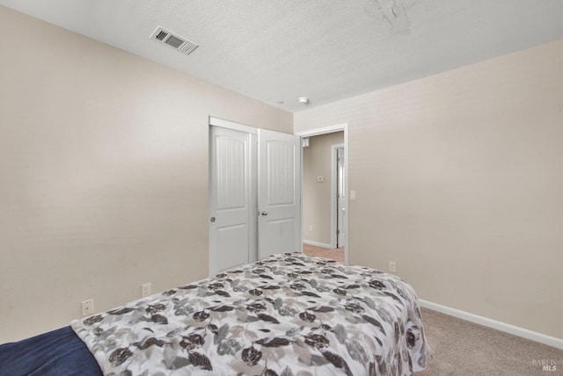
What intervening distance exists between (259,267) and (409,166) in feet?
6.66

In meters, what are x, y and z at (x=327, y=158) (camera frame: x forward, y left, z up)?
(4.95, -0.95, 0.61)

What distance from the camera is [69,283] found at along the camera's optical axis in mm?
1829

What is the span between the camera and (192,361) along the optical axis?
818mm

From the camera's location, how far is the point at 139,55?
2.20m

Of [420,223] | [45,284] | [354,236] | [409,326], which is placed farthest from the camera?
[354,236]

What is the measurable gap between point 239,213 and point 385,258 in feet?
6.14

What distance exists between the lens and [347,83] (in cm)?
276

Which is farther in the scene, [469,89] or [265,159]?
[265,159]

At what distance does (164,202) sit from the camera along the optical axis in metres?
2.37

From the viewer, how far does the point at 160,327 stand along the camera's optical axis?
1.03 meters

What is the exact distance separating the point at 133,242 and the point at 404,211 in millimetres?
2795

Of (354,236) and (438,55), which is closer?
(438,55)

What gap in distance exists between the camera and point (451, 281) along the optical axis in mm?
2412

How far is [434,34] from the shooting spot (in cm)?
187

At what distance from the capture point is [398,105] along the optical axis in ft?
9.10

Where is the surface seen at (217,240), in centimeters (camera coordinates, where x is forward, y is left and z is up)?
(284, 76, -62)

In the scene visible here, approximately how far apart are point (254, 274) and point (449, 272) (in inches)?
81.4

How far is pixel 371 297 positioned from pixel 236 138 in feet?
7.91

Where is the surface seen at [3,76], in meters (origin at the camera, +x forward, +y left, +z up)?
(1.59, 1.84, 0.74)

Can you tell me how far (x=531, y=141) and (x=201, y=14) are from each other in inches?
110

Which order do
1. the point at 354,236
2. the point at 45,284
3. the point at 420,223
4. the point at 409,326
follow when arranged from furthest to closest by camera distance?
the point at 354,236 → the point at 420,223 → the point at 45,284 → the point at 409,326

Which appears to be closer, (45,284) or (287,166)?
(45,284)
